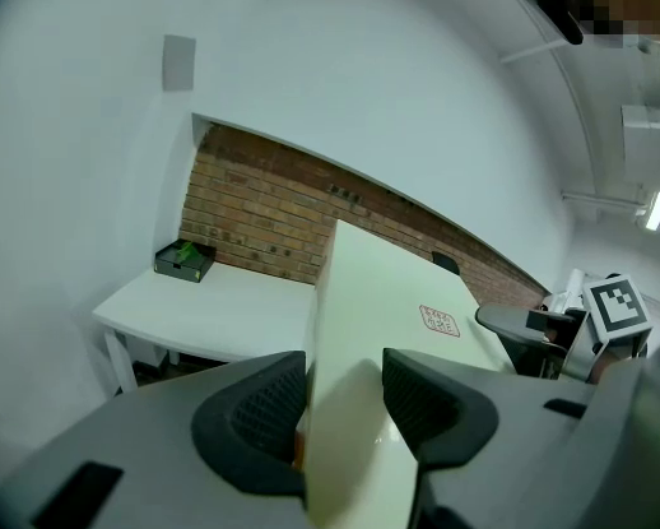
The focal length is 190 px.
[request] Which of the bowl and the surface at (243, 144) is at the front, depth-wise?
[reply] bowl not found
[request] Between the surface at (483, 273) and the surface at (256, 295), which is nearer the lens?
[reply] the surface at (256, 295)
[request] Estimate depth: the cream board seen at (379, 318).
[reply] ~12.8cm
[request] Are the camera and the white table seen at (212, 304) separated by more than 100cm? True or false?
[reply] false
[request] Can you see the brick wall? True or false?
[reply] true
